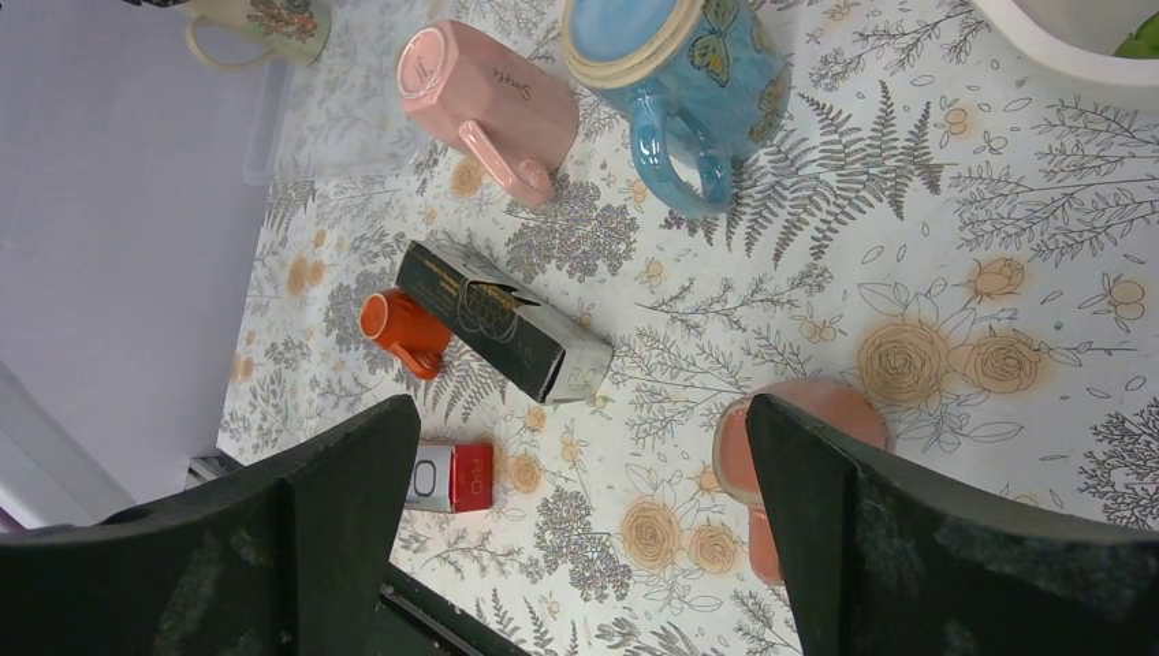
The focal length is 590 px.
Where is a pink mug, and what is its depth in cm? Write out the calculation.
Pixel: (484, 101)
Opposite edges: (402, 56), (564, 155)
Size in the image = sqrt((564 - 402)^2 + (155 - 56)^2) = 190 px
True size ≈ 12.6 cm
Distance = focal length * true size / size in the image = 590 * 12.6 / 190 = 39.1 cm
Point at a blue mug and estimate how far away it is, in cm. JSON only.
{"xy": [678, 58], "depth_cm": 26.5}
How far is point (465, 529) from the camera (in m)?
0.450
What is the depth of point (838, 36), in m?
0.329
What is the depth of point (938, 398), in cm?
27.7
